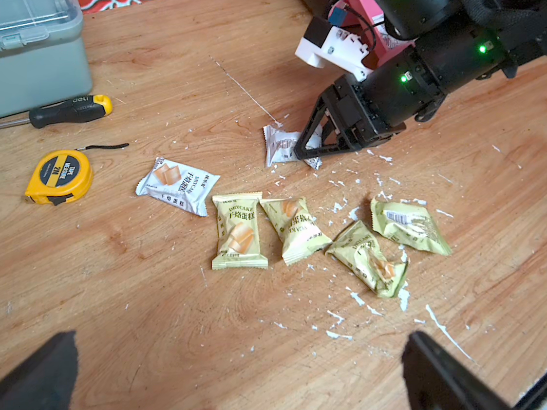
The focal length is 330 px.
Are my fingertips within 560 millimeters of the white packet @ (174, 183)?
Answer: Yes
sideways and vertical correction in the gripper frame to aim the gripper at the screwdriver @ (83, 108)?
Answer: Left by 190 millimeters, down by 42 millimeters
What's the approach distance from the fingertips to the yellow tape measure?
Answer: Roughly 249 millimeters
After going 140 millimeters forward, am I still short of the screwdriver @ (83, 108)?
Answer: Yes
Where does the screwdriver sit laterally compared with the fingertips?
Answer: Left by 190 millimeters
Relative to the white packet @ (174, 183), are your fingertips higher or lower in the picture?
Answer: Lower
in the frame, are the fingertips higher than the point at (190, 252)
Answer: No
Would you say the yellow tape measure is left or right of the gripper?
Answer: Left
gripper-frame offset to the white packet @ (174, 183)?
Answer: Left by 66 millimeters, down by 94 millimeters, forward by 245 millimeters
